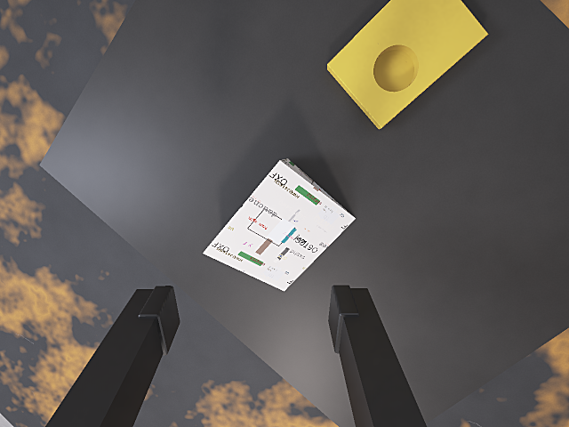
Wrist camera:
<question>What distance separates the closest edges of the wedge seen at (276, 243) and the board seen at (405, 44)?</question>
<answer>roughly 0.052 m</answer>
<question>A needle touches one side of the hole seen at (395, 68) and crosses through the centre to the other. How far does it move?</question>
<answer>roughly 0.025 m</answer>
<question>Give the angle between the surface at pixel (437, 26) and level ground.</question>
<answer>roughly 0°</answer>
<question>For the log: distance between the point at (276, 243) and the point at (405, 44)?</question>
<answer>roughly 0.139 m</answer>
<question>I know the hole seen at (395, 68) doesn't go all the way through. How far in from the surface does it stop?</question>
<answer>roughly 0.009 m</answer>
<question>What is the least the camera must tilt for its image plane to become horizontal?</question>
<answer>roughly 15°</answer>
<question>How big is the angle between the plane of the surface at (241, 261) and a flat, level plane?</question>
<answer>roughly 29°</answer>
